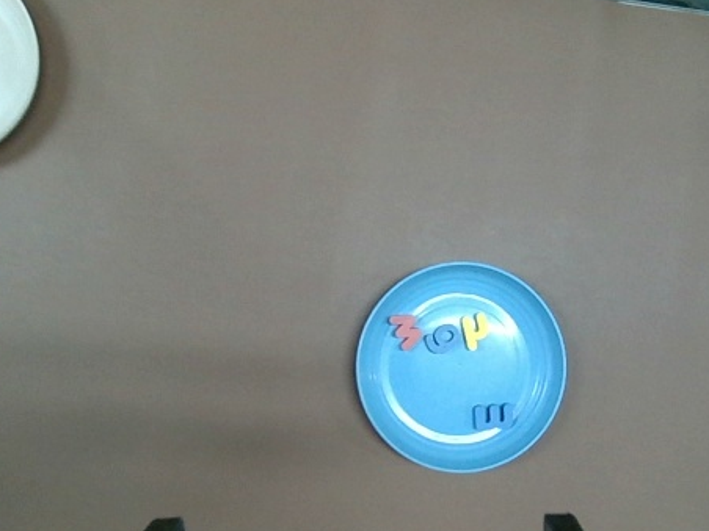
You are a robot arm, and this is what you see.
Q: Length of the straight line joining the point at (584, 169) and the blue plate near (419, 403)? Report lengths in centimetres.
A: Roughly 28.1cm in a straight line.
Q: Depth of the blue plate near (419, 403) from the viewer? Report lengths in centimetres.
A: It's roughly 57.1cm from the lens.
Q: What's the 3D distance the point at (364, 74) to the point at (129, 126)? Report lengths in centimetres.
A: About 23.1cm apart.
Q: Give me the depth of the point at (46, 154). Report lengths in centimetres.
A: Estimated at 60.8cm.
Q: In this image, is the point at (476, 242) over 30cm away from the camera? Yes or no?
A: yes
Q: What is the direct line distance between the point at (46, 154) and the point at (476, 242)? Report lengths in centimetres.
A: Roughly 41.9cm.
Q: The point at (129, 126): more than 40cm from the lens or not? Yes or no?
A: yes
